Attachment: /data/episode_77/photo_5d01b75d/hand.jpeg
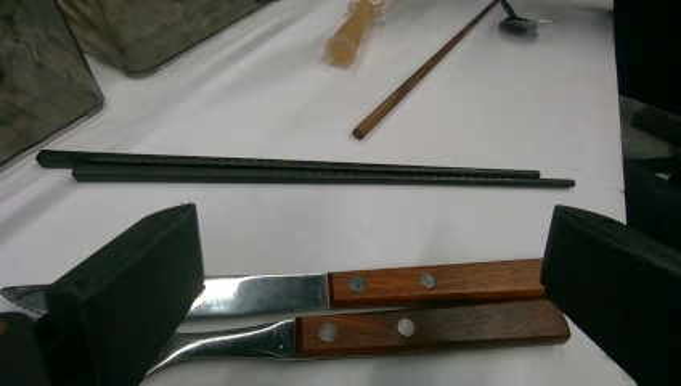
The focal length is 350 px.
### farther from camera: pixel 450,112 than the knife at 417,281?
yes

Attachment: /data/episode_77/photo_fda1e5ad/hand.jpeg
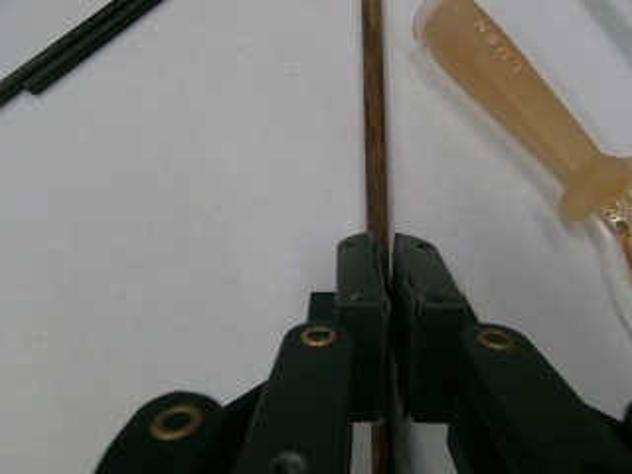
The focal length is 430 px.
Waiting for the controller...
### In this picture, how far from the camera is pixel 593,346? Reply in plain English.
101 mm.

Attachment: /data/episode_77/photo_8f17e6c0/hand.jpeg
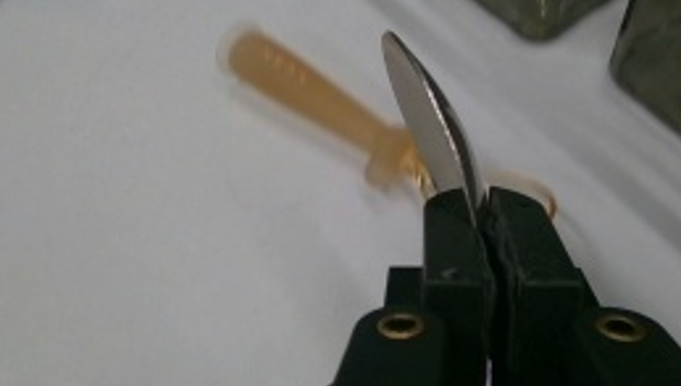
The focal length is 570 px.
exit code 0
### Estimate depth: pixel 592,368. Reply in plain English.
It's 60 mm away.

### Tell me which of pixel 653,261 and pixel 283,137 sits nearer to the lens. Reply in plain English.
Going with pixel 653,261.

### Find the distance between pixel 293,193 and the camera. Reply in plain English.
Around 186 mm.

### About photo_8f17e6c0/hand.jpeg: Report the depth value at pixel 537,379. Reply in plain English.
72 mm, roughly.

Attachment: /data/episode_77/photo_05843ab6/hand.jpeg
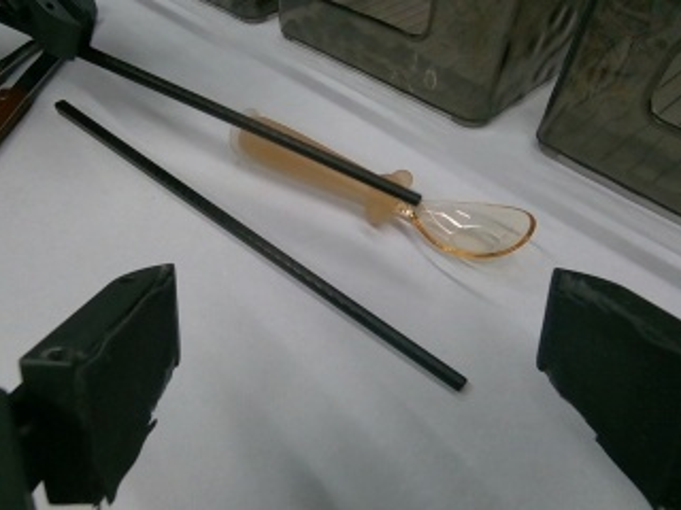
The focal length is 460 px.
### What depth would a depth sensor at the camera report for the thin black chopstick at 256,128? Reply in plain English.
The depth is 183 mm.

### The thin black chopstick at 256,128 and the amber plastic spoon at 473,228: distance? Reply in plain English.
I'd say 93 mm.

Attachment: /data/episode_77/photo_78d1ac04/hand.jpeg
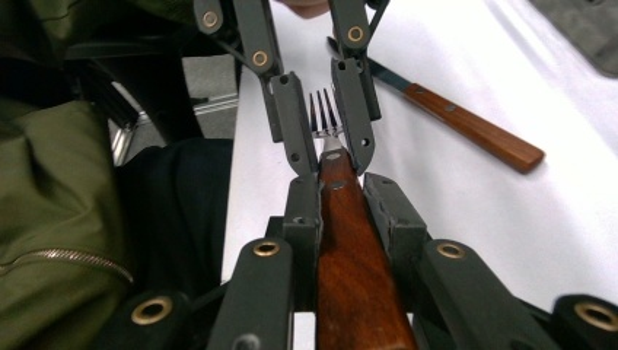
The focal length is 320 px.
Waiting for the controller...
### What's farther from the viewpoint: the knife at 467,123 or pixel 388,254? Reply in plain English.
That would be the knife at 467,123.

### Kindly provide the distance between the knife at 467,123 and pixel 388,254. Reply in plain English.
About 158 mm apart.

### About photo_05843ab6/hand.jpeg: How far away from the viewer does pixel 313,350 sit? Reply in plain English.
Close to 146 mm.

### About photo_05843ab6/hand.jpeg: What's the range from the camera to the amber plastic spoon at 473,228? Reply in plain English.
The amber plastic spoon at 473,228 sits about 180 mm away.

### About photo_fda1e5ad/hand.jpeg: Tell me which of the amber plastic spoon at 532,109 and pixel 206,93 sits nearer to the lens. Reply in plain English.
It looks like the amber plastic spoon at 532,109 is nearer.

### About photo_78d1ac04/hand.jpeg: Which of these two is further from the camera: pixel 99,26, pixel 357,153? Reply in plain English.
Pixel 99,26 is deeper.

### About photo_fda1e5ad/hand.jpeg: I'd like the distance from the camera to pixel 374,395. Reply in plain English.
72 mm, roughly.

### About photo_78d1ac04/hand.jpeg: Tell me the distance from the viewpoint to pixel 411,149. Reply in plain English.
Estimated at 211 mm.

